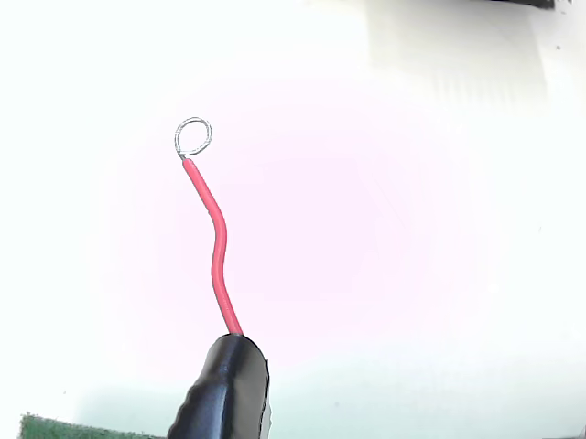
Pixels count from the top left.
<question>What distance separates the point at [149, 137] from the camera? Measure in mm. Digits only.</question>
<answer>288</answer>
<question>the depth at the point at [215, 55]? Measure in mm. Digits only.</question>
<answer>307</answer>
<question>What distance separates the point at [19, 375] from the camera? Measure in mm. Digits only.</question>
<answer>240</answer>
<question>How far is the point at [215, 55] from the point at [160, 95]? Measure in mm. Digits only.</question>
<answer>35</answer>
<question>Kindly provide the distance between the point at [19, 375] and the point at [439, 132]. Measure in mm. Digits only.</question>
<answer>219</answer>
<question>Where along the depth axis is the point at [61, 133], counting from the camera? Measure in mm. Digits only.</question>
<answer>293</answer>
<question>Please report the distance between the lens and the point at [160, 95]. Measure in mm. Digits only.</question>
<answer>298</answer>
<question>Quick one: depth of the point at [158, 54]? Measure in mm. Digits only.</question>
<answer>311</answer>
